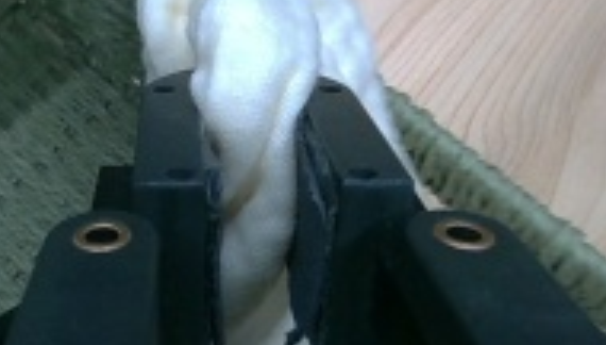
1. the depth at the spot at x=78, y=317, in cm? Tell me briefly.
The z-distance from the camera to the spot at x=78, y=317 is 6.1 centimeters.
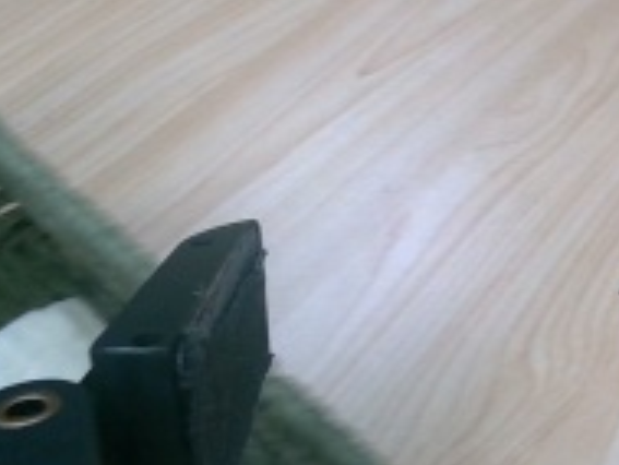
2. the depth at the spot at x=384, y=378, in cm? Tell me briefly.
The z-distance from the camera to the spot at x=384, y=378 is 24.7 centimeters.
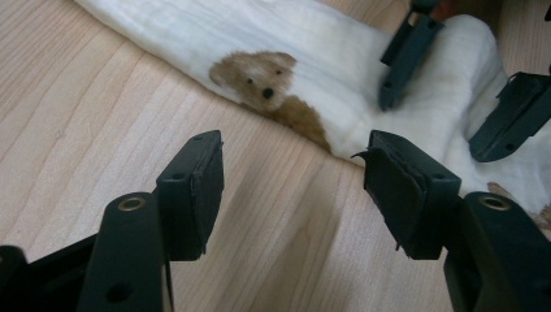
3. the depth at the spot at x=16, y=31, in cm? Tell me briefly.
The z-distance from the camera to the spot at x=16, y=31 is 13.9 centimeters.
